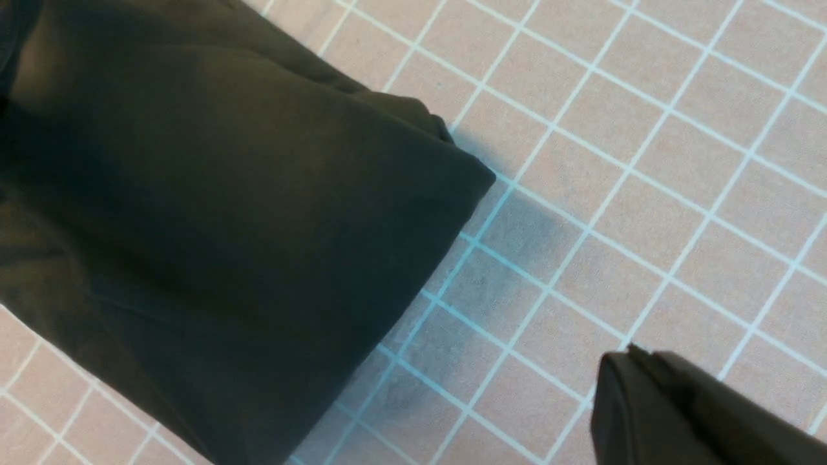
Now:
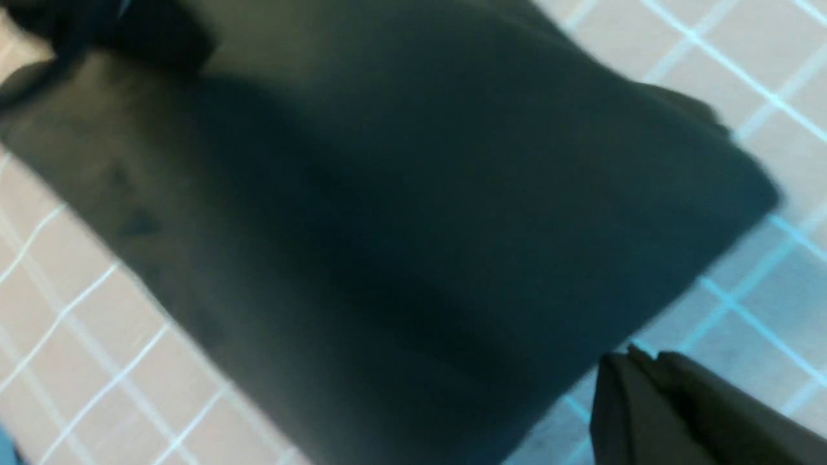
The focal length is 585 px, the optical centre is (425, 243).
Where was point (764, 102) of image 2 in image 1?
[474, 88]
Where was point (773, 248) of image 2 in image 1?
[497, 195]
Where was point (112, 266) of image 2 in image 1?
out of view
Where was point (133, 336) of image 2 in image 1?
[13, 354]
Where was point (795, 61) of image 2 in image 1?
[495, 54]
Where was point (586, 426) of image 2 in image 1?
[382, 356]
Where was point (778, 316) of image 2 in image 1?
[507, 245]
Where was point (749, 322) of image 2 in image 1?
[487, 254]
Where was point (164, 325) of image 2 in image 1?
[38, 340]
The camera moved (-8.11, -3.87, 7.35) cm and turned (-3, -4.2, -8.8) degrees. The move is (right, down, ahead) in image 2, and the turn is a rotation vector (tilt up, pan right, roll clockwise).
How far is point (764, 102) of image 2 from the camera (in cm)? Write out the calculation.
Same point in image 1: (474, 88)
Lens distortion: small
With the camera's turn undone = (474, 88) rotated by (3, 4.2, 8.8) degrees = (545, 66)
Shift in x = 545 - 764 = -219 px
Pixels from centre = 545 - 425 = 120 px
Depth = (focal length · move right - pixels from centre · move ahead) / shift = (585 · (-8.11) - 120 · 7.35) / (-219) = (-4744.35 - 882) / (-219) = -5626.35 / (-219) = 25.7 cm
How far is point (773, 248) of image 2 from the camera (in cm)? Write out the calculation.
Same point in image 1: (497, 195)
Lens distortion: small
With the camera's turn undone = (497, 195) rotated by (3, 4.2, 8.8) degrees = (550, 178)
Shift in x = 550 - 773 = -223 px
Pixels from centre = 550 - 425 = 125 px
Depth = (focal length · move right - pixels from centre · move ahead) / shift = (585 · (-8.11) - 125 · 7.35) / (-223) = (-4744.35 - 918.75) / (-223) = -5663.1 / (-223) = 25.4 cm
